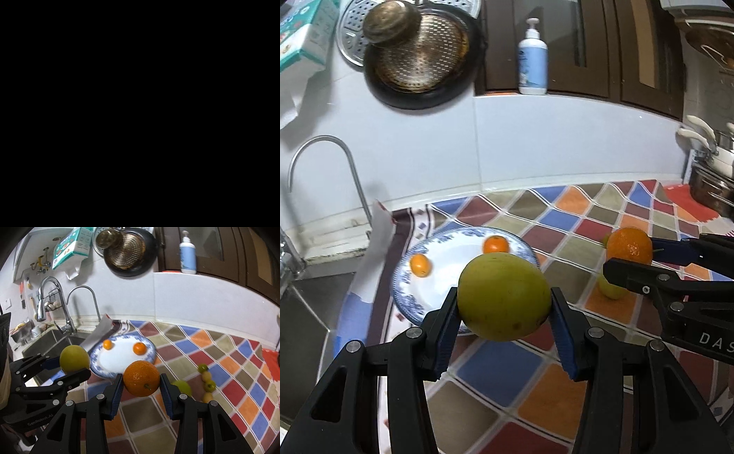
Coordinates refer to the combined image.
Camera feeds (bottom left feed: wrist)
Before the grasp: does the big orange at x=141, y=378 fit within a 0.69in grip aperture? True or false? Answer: False
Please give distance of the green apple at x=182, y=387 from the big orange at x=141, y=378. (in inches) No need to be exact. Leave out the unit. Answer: 5
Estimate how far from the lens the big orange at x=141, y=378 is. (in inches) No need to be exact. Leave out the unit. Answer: 4
